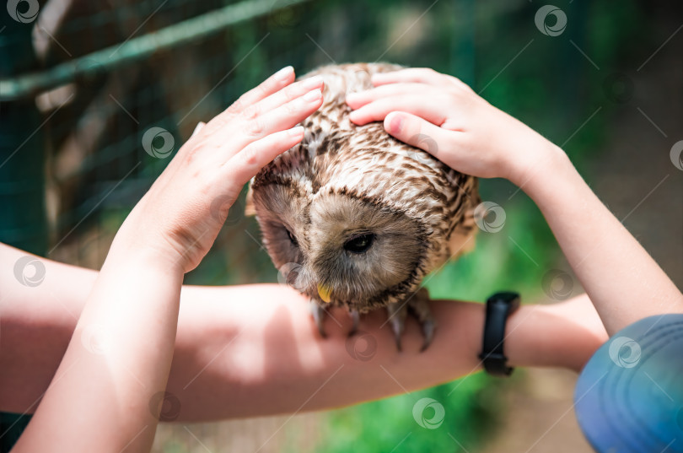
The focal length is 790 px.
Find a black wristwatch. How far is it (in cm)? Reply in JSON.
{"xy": [497, 332], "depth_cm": 58.7}
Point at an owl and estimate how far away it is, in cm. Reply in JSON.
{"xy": [363, 210], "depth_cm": 49.4}
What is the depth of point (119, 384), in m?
0.442
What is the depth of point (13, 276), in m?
0.544
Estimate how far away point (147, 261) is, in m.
0.466
